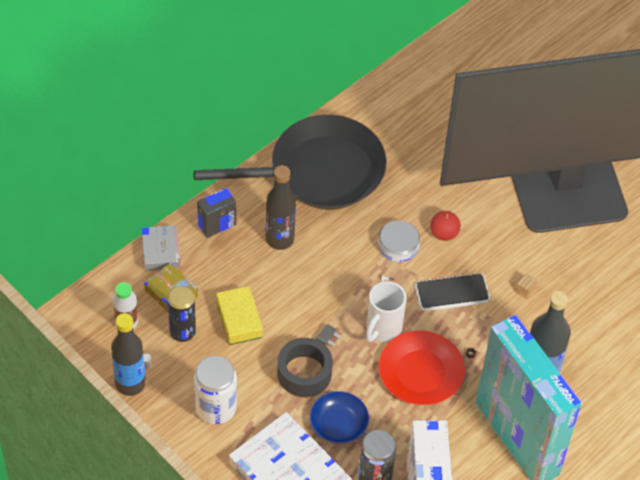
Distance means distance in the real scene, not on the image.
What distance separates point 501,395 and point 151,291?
739mm

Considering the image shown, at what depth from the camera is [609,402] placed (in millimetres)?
3755

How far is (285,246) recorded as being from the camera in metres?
3.920

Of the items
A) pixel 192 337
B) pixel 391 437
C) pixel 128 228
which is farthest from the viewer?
pixel 128 228

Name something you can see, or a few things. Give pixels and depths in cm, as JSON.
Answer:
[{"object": "box", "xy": [166, 283], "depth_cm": 383.7}, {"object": "bottle", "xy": [127, 358], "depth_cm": 360.9}]

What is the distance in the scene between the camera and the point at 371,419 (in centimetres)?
371.5

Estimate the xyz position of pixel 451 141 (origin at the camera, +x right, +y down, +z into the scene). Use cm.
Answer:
(25.9, -19.4, 377.9)

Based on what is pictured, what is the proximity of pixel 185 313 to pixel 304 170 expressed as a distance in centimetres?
49.4

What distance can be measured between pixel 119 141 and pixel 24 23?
1.572ft

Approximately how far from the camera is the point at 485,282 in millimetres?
3891

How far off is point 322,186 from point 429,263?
11.27 inches

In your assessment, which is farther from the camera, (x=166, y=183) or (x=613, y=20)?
(x=166, y=183)

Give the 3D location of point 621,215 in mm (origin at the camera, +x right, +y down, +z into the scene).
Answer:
(627, -51, 3994)

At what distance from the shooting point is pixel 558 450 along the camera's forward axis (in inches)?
139.76

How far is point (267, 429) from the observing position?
11.997 ft

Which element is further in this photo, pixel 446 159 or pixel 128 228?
pixel 128 228

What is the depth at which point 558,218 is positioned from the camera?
3.984m

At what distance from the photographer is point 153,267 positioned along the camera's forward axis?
3.878 metres
